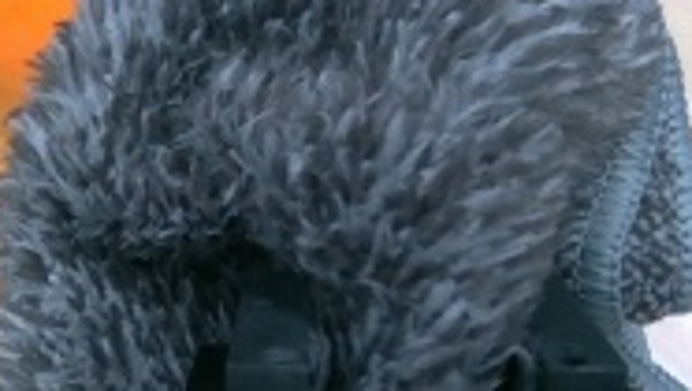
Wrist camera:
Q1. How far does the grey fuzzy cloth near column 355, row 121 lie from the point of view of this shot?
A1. Depth: 7.9 cm.

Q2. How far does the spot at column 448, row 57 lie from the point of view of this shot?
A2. Depth: 7.9 cm.

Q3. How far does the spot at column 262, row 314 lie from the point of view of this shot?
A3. Depth: 8.2 cm.

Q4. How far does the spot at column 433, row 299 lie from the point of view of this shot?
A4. Depth: 7.9 cm.

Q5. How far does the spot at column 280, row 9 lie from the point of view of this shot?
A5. Depth: 8.2 cm.

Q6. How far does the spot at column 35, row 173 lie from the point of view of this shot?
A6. Depth: 8.7 cm.

